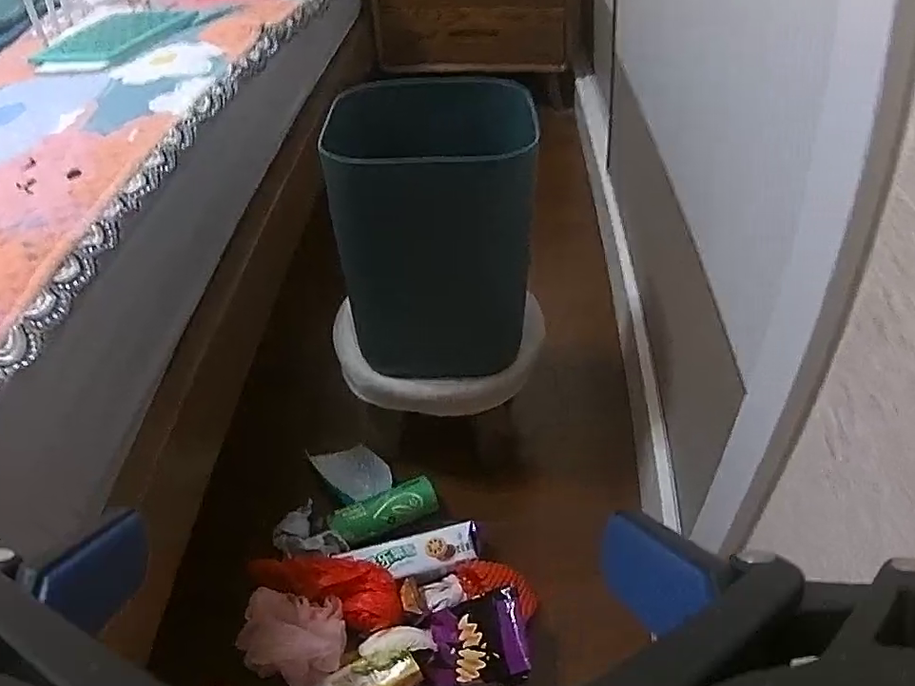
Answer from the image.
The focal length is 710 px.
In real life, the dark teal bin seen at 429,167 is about 36.7 centimetres long.
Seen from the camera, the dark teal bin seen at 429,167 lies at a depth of 65.4 centimetres.
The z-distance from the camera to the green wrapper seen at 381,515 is 88.7 centimetres.
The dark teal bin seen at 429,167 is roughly 20.2 centimetres across.
